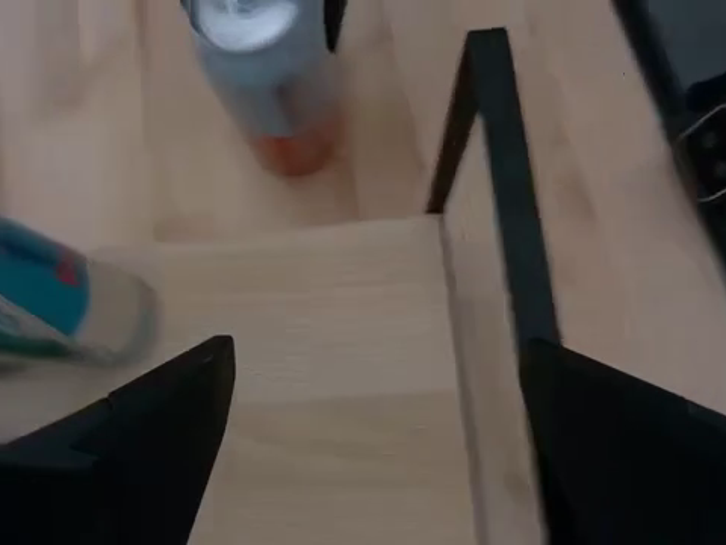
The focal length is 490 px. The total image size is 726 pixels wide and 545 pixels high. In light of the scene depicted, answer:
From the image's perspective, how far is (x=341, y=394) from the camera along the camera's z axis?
0.807ft

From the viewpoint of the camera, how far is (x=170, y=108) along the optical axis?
34.4 cm

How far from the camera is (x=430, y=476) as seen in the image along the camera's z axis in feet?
0.766

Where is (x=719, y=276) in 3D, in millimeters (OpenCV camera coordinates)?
(208, 2, 295)

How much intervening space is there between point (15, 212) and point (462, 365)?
0.319m

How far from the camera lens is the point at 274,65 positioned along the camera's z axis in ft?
0.736

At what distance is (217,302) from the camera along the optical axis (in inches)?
10.32

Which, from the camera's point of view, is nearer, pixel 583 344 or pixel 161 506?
pixel 161 506

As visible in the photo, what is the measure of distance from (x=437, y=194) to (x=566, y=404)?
169 mm

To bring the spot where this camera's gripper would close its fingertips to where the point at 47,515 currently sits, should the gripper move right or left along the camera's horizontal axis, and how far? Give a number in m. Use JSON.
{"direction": "left", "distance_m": 0.035}

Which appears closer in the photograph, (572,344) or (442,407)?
(442,407)

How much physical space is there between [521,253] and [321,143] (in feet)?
0.678

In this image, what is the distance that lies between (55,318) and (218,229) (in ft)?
0.478

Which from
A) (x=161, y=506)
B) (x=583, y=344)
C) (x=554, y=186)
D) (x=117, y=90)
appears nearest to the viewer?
(x=161, y=506)

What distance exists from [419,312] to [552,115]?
170 mm

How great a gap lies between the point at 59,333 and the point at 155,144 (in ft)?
0.621

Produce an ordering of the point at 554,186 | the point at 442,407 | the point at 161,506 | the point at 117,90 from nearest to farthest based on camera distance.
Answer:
the point at 161,506
the point at 442,407
the point at 554,186
the point at 117,90

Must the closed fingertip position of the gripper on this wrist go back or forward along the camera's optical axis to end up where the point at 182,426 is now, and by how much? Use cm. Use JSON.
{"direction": "back", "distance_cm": 3.3}

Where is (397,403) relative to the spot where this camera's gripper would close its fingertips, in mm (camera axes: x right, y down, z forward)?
(12, 45, 134)

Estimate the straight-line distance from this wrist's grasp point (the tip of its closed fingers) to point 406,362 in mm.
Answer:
142

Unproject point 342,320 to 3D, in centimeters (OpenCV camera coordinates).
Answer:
(-1.1, 2.5, 25.6)

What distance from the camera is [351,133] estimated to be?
1.083 feet

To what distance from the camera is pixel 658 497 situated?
69 millimetres

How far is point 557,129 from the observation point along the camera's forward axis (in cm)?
32.3

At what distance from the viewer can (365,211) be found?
1.037 feet

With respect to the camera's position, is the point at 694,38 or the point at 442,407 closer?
the point at 442,407

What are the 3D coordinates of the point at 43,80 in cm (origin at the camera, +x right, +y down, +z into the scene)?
(-24.3, -14.5, 35.7)
